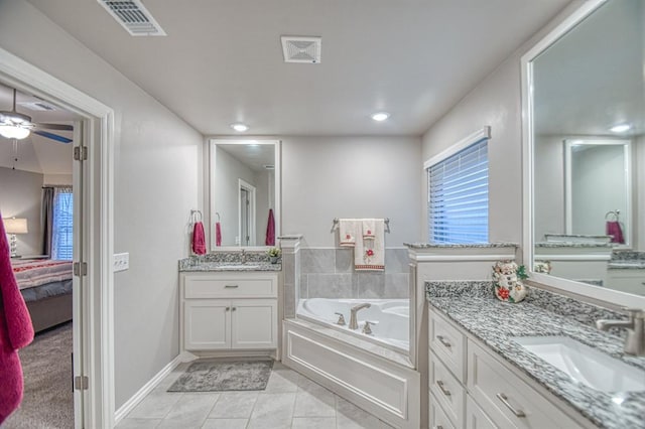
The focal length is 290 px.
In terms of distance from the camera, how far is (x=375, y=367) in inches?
79.4

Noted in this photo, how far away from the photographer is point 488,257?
1777 millimetres

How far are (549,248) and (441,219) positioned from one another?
1.48 metres

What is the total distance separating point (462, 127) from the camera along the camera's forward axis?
2.43 m

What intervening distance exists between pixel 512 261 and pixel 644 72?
106 cm

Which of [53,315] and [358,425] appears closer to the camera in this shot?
[358,425]

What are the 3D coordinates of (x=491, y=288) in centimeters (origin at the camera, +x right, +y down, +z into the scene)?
(103, 45, 176)

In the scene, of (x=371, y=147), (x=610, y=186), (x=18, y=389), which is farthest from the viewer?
(x=371, y=147)

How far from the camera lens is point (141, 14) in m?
1.42

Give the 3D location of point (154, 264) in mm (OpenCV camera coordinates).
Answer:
(-1405, 418, 2412)

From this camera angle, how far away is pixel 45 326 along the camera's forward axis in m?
3.61

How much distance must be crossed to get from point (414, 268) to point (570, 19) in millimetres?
1464

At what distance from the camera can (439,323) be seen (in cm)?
160

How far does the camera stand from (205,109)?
2.64 m

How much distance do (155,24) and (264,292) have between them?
7.26ft

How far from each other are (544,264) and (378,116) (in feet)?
6.02

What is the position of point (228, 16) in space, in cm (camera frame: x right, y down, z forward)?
(-48, -100, 146)

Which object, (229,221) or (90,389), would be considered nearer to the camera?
(90,389)

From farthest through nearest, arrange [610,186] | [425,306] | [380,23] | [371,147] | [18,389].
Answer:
[371,147]
[425,306]
[380,23]
[610,186]
[18,389]

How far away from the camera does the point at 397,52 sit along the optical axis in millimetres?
1757

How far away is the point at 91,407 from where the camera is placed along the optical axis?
1.81 meters

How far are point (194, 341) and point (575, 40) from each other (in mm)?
3544
